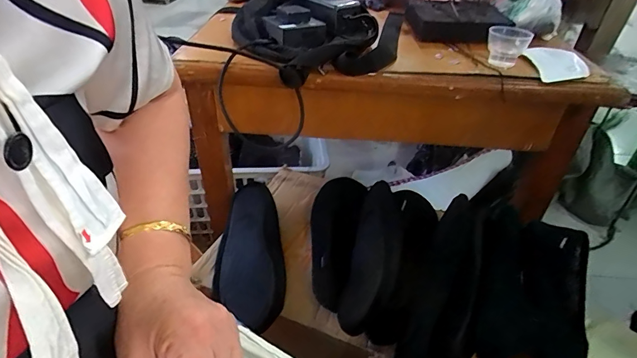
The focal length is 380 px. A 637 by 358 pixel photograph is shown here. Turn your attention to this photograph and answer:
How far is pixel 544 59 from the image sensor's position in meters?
0.553

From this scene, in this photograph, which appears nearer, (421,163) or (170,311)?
(170,311)

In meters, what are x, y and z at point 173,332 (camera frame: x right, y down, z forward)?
(-0.092, 0.097, 0.238)

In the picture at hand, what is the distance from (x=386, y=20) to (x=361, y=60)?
9.30 inches

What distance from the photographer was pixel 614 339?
0.819 meters

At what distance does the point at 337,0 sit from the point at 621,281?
38.44 inches

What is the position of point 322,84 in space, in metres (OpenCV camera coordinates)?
(0.006, -0.129, 0.516)

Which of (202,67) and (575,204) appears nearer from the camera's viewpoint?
(202,67)

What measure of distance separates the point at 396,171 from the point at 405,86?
667mm

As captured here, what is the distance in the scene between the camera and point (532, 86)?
0.514 metres

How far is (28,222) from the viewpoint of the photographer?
0.169m

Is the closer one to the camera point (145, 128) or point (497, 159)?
point (145, 128)

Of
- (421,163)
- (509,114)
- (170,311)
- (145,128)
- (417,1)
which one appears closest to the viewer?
(170,311)

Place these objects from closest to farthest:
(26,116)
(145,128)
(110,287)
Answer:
(26,116), (110,287), (145,128)

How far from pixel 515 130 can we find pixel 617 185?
2.560ft

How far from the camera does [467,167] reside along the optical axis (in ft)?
3.756

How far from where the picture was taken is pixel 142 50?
29.4cm

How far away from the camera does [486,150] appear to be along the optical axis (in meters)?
1.066

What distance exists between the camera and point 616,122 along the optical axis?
1.464 m

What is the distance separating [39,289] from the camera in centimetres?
16.9

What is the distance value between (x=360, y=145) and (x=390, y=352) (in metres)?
1.004

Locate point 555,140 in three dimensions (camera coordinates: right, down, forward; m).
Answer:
(0.518, -0.085, 0.825)

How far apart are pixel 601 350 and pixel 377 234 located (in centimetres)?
62.9
